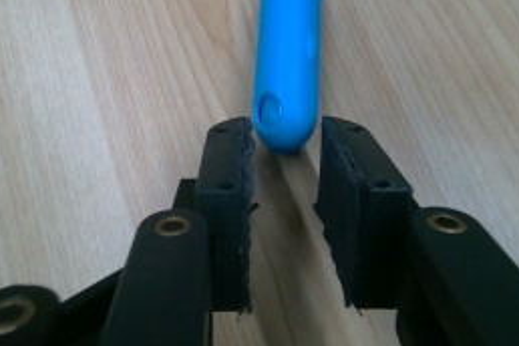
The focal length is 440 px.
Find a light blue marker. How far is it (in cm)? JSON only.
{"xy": [286, 53], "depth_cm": 9.5}
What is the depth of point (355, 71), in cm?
12.2
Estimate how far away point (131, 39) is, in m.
0.125
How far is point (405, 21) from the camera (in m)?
0.127
